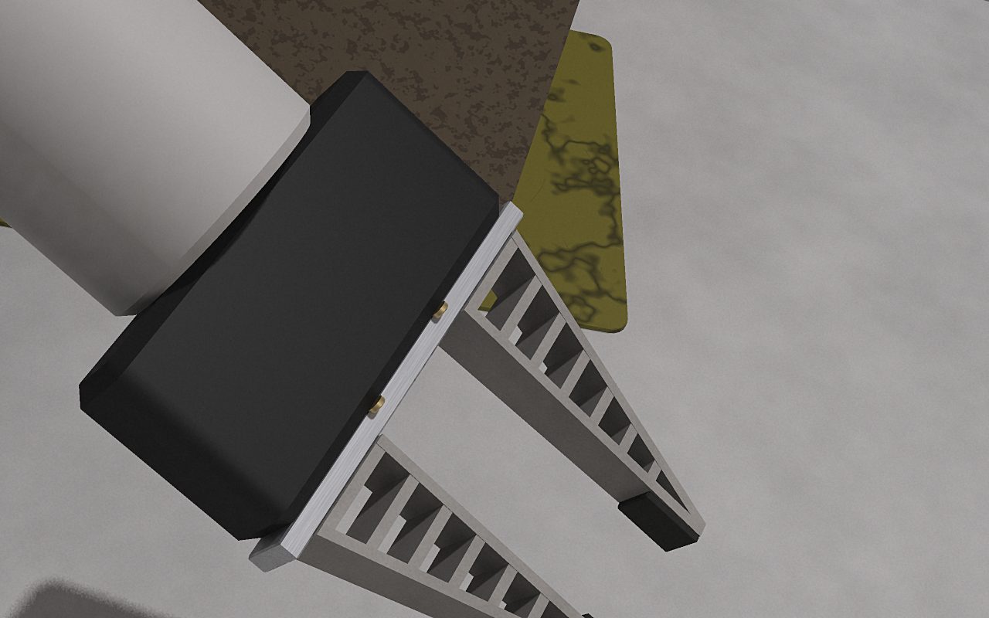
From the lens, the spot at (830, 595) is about 0.614 meters away.
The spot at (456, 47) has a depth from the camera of 0.593 meters.
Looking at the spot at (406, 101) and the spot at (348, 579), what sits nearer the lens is the spot at (348, 579).
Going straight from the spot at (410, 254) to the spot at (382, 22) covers 0.205 meters.
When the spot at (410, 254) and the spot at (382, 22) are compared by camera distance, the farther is the spot at (382, 22).
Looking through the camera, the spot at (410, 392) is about 0.634 meters away.
